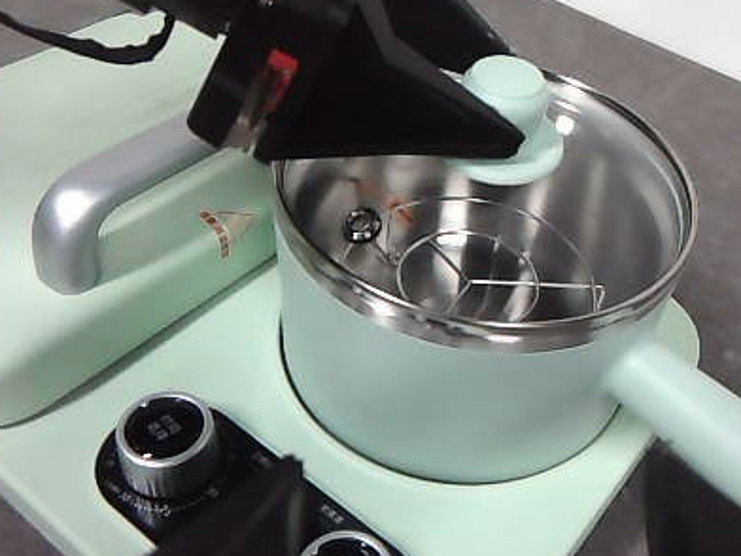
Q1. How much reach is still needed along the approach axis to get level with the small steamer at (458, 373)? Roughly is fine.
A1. 14 cm

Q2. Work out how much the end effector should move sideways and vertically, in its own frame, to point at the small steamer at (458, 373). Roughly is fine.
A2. left: 1 cm, then down: 6 cm

